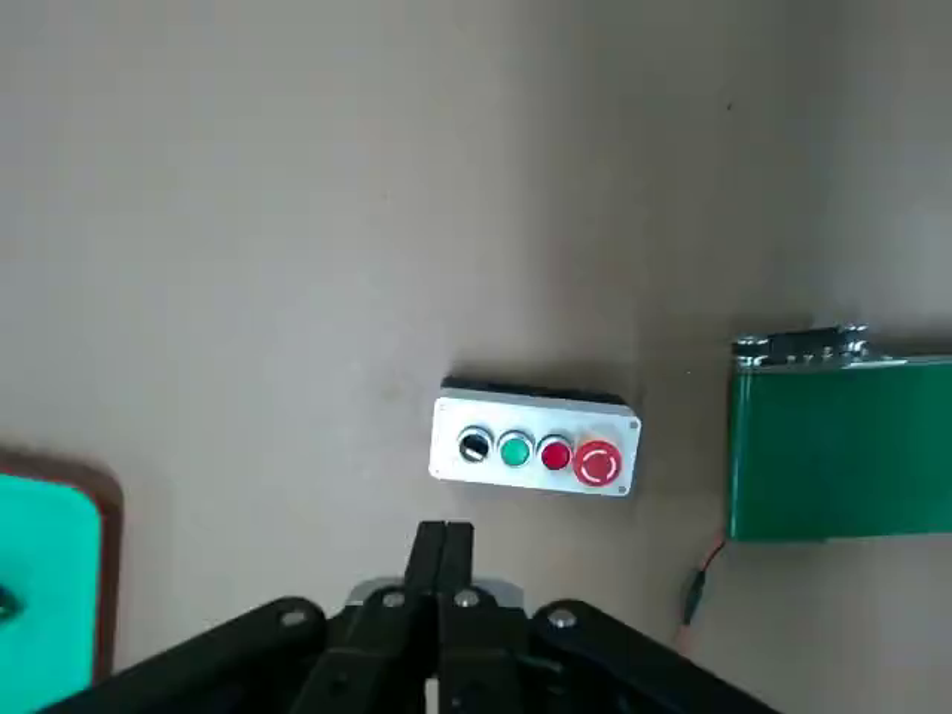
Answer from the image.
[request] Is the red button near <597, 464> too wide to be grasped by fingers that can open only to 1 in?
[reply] yep
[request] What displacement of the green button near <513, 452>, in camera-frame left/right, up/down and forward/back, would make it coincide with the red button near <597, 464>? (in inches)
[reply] 2.6 to the right, then 0.3 down, then 0.4 back
